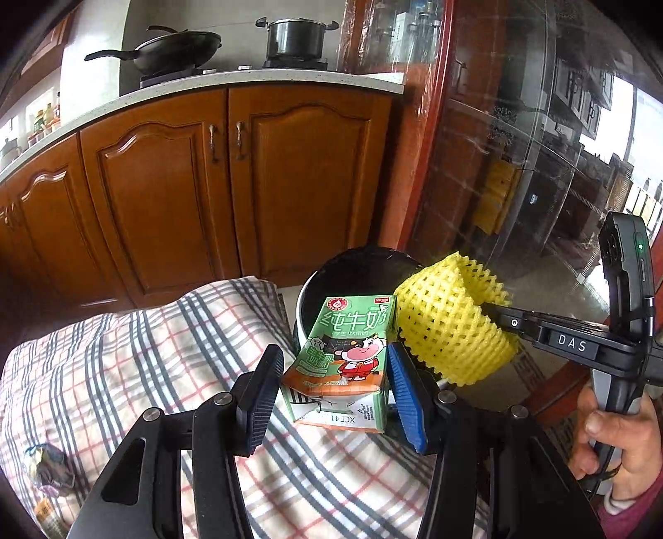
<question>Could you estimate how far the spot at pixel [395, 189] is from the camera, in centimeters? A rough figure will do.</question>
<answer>77 cm</answer>
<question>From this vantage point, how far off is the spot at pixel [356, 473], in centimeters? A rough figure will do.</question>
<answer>15 cm</answer>
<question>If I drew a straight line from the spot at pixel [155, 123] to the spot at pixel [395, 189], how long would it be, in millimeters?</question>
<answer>724 mm</answer>
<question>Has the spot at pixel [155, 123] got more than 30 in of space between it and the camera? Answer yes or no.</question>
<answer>no</answer>
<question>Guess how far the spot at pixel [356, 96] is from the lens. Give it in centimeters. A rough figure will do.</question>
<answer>53 cm</answer>
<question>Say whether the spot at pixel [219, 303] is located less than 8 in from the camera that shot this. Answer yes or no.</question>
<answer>no</answer>
